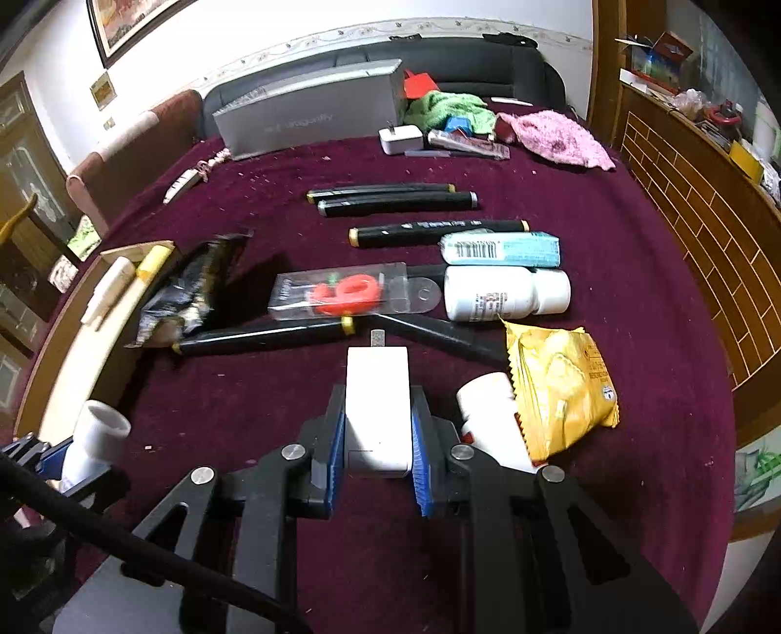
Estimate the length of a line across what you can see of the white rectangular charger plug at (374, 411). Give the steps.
True size ≈ 2.3 cm
Edge pixels: (344, 411), (411, 411)
Apparent size = 411 - 344 = 67 px
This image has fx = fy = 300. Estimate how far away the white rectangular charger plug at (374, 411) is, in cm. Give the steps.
Depth = focal length × true size / apparent size = 300 × 2.3 / 67 = 10.3 cm
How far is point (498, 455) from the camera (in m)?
0.110
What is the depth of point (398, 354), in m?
0.115
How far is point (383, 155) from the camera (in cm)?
33.4
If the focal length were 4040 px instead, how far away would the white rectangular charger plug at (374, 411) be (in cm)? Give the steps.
Depth = focal length × true size / apparent size = 4040 × 2.3 / 67 = 138.7 cm
